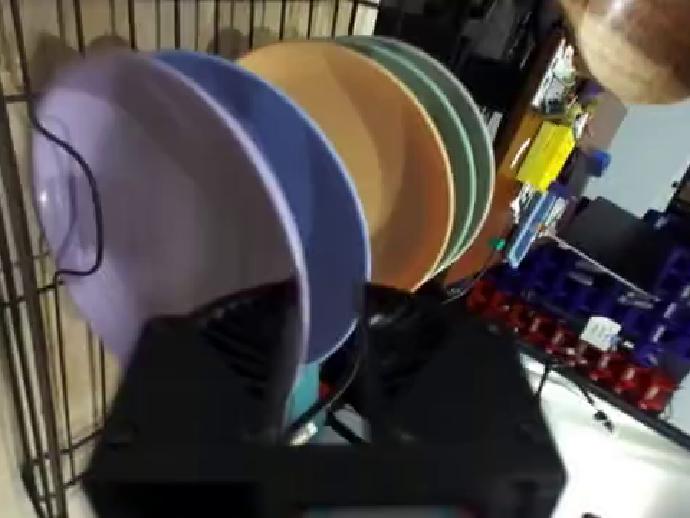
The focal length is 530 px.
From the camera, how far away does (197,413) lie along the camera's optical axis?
0.12m

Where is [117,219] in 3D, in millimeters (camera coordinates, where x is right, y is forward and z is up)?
(-103, 233, 18)

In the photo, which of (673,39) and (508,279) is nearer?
(673,39)

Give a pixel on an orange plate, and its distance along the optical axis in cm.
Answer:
(385, 158), 31.5 cm

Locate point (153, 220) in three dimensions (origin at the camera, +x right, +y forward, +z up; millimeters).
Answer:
(-84, 226, 17)

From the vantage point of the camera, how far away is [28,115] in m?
0.25

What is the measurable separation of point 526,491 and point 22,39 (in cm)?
27.0

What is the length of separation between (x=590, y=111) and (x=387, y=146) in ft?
4.37

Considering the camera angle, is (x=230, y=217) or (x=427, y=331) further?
(x=230, y=217)

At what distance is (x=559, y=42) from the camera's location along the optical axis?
47.12 inches

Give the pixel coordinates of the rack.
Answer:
(12,288)

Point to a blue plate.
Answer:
(301,216)

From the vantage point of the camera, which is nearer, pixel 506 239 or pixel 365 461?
pixel 365 461

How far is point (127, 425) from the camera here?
118 mm

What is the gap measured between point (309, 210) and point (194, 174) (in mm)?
54

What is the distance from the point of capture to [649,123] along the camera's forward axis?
323.3 cm

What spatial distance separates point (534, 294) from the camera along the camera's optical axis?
270.3 centimetres

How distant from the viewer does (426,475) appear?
0.351ft

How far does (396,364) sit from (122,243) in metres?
0.15

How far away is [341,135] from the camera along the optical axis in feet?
1.04
